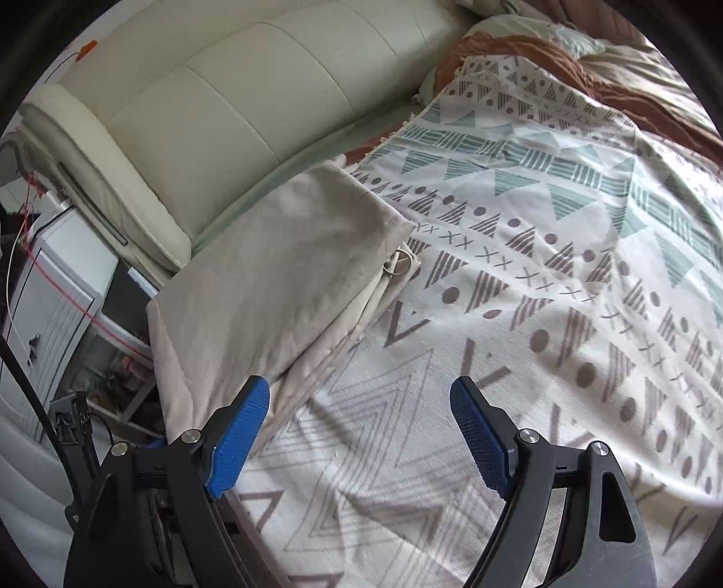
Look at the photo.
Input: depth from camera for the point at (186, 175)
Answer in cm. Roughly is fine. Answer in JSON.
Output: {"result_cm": 57}
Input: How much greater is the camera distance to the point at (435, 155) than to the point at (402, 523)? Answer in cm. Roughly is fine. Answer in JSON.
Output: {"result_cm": 27}
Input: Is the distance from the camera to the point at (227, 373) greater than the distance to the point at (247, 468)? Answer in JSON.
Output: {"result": true}
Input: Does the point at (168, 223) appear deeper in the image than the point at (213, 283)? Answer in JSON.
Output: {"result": true}
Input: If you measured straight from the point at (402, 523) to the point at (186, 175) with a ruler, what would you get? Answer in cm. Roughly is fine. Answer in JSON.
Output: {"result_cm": 80}
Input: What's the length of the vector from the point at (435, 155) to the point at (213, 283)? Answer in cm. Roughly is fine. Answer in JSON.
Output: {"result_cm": 43}
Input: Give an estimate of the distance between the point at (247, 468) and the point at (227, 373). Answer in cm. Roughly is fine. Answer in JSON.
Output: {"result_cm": 12}
